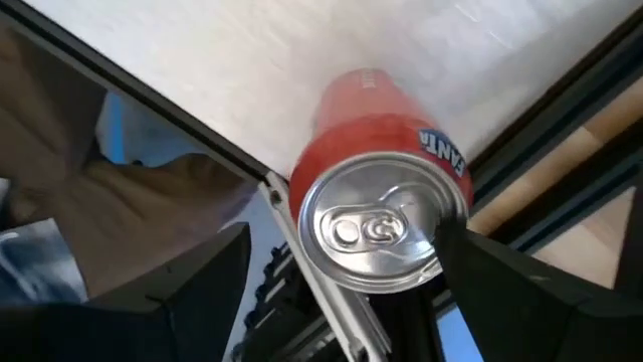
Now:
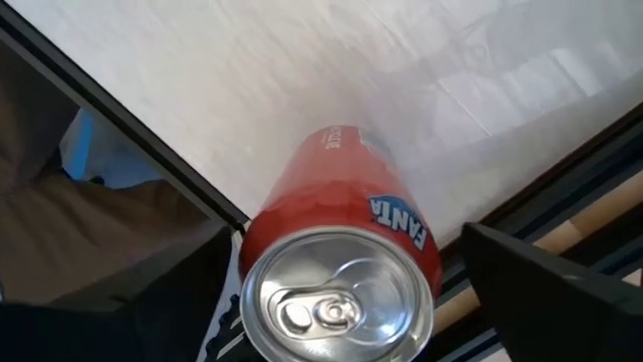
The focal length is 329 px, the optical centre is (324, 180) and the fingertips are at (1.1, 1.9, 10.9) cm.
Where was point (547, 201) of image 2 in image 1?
[558, 112]
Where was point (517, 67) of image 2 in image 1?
out of view
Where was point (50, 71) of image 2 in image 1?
[72, 59]
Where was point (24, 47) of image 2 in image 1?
[43, 38]
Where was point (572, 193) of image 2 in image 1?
[581, 101]
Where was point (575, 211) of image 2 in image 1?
[585, 118]
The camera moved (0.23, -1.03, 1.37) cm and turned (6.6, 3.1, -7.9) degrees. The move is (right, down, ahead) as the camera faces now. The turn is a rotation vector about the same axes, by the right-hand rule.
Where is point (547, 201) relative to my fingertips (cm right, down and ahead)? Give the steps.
Same point in image 1: (558, 112)
Lens distortion: small
With the camera's turn undone = (558, 112) rotated by (-6.6, -3.1, 7.9) degrees = (534, 182)
Disparity in y = 182 - 201 = -19 px
Pixels from centre = 182 - 180 = 2 px
Depth = (focal length × move down - pixels from centre × move ahead) / disparity = (329 × (-1.03) - 2 × 1.37) / (-19) = (-338.87 - 2.74) / (-19) = -341.61 / (-19) = 18.0 cm
Right of the camera = (x - centre x) × depth / focal length = (547 - 324) × 18.0 / 329 = 12.2 cm
Down from the camera = (y - centre y) × depth / focal length = (201 - 180) × 18.0 / 329 = 1.1 cm
Offset = (right, down, depth) - fingertips = (12.2, 1.1, 18.0) - (1.1, 1.9, 10.9) = (11.1, -0.8, 7.1) cm
Between the fingers? no
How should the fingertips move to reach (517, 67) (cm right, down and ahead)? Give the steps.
Same point in image 1: out of view, so can't triangulate
Estimated depth ≈ 17.6 cm
Right of the camera ≈ 10.5 cm
Down from the camera ≈ -6.1 cm
Offset = (right, down, depth) - fingertips = (10.5, -6.1, 17.6) - (1.1, 1.9, 10.9) = (9.4, -8.0, 6.7) cm
Between the fingers? no
